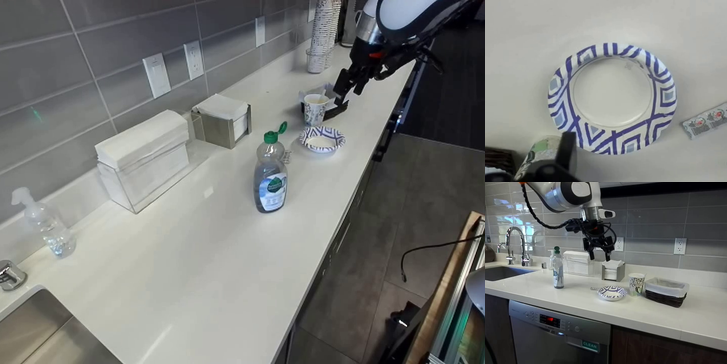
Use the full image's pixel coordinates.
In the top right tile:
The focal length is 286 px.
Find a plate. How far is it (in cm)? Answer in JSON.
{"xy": [612, 91], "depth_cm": 35.7}
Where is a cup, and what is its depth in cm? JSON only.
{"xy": [544, 146], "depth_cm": 37.9}
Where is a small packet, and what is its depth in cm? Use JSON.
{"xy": [713, 118], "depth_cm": 37.0}
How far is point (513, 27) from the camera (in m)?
0.324
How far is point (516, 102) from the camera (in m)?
0.375
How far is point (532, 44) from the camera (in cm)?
33.3
